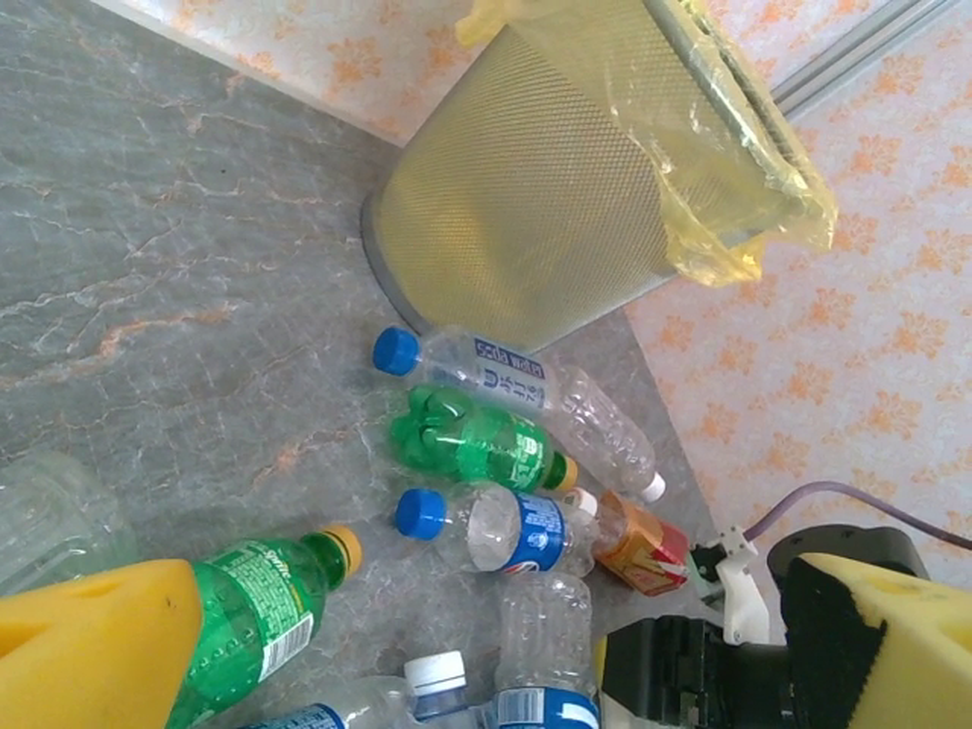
Query: Does a leftward translation of the gripper move it away from the yellow cap seen at (342, 535)?
Options: Yes | No
Result: No
Query: Which direction, right or left, gets the blue label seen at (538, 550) over to the yellow cap seen at (342, 535)?
Options: left | right
Result: left
Query: In the camera image, which side of the hand is the green plastic bottle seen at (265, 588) on: right or left?
Options: left | right
Result: left
Query: Look at the green plastic bottle. Is the blue label closer to the camera than that, or farther?
Options: farther | closer
Result: farther
